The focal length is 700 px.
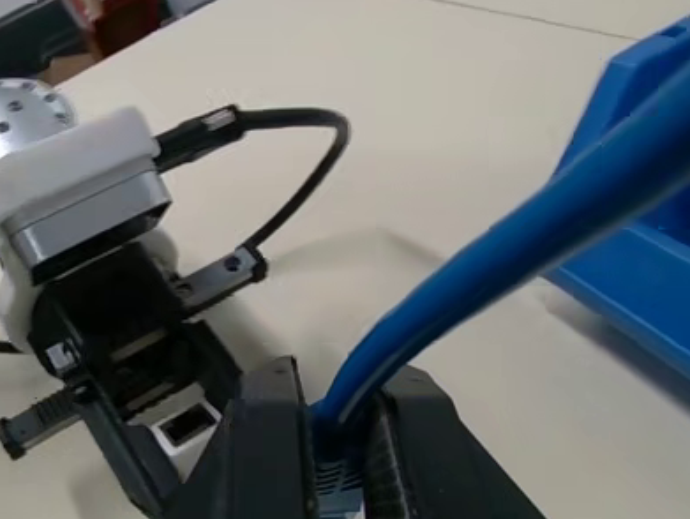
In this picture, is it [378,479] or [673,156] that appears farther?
[378,479]

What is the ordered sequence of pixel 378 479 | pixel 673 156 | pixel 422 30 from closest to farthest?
pixel 673 156 → pixel 378 479 → pixel 422 30

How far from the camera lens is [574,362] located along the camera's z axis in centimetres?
23.1

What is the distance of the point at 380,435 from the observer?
7.7cm

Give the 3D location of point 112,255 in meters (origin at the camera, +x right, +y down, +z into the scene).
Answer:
(-0.070, -0.001, 0.205)

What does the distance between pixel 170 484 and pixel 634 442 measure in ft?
0.433

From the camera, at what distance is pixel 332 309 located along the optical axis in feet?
0.921

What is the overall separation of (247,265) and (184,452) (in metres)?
0.066

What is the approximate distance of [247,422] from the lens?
7.3 centimetres

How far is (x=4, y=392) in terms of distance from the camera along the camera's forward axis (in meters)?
0.290

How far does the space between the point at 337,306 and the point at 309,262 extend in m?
0.033

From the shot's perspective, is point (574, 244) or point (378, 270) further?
point (378, 270)

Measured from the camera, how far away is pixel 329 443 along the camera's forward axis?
0.085 m

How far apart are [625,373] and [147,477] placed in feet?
0.485

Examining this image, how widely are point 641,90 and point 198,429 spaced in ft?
0.530

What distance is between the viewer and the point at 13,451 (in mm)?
207

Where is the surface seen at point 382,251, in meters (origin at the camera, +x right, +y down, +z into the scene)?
(0.015, -0.003, 0.301)

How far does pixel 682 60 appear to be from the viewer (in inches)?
8.50

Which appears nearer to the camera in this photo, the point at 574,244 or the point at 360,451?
the point at 574,244

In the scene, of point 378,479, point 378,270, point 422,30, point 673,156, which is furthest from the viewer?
point 422,30

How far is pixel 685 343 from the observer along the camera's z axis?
185mm

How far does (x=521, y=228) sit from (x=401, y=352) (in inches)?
0.72

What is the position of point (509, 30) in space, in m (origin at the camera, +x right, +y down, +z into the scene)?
(0.093, -0.130, 0.425)
